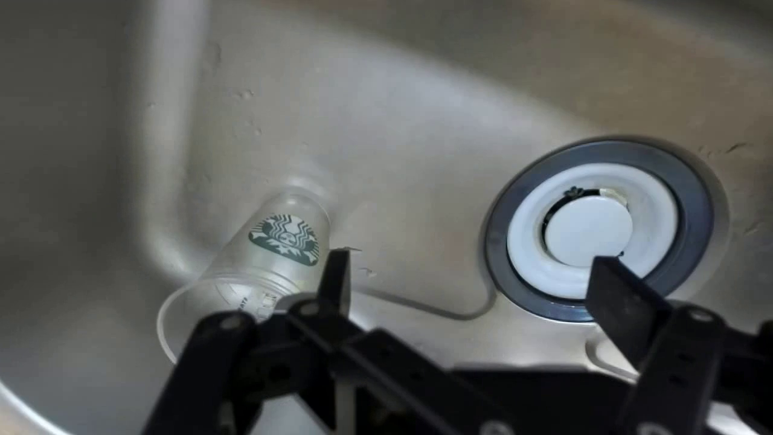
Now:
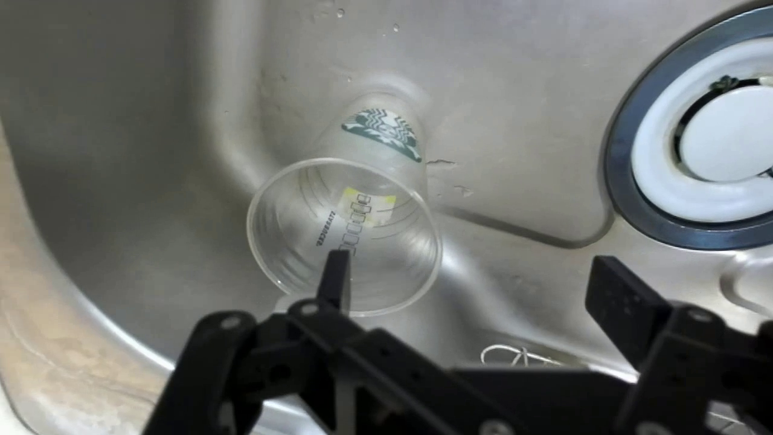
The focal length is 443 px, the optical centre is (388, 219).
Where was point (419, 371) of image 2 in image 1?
on the gripper
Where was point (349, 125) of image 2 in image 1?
[255, 235]
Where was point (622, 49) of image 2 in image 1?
[487, 168]
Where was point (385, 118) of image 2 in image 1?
[289, 225]
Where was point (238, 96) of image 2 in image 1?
[166, 191]
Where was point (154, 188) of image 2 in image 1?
[81, 279]
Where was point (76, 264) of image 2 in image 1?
[1, 359]
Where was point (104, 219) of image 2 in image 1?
[30, 314]
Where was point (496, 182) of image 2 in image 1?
[396, 265]
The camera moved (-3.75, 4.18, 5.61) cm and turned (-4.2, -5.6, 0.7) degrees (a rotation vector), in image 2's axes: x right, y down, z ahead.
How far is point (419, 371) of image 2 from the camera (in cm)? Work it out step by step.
Same point in image 1: it moves with the camera, so can't triangulate
Depth ≈ 8.6 cm
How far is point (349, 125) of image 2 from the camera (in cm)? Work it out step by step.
Same point in image 1: (255, 235)
Lens distortion: small
Without the rotation = (255, 235) rotated by (4.2, 5.6, -0.7) degrees = (301, 204)
Disparity in y = 204 - 125 = 79 px
Pixels from centre = 204 - 219 = -15 px
Depth = (focal length × move down - pixels from centre × move ahead) / disparity = (443 × 4.18 - (-15) × 5.61) / 79 = (1851.74 - (-84.15)) / 79 = 1935.89 / 79 = 24.5 cm
